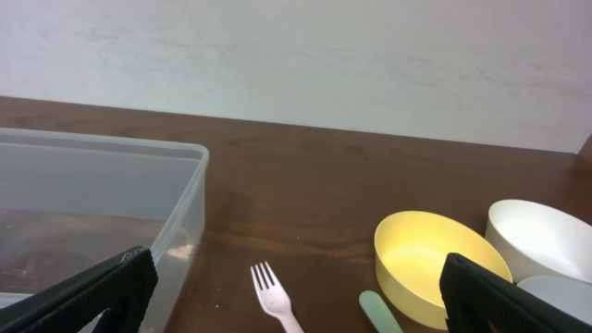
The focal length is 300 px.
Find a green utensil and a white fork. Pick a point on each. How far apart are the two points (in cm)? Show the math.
Green utensil: pixel (379, 314), depth ≈ 26.7 cm
White fork: pixel (274, 300), depth ≈ 27.2 cm
Offset across the image ≈ 9.5 cm
Depth offset = 27.2 - 26.7 = 0.5 cm
Total distance = √(offset across the image² + depth offset²) = √(9.5² + 0.5²) = 9.5 cm
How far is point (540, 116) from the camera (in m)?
0.58
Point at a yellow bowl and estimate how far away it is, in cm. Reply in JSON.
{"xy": [418, 236], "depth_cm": 33.3}
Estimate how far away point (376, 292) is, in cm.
28.6
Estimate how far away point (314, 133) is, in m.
0.59
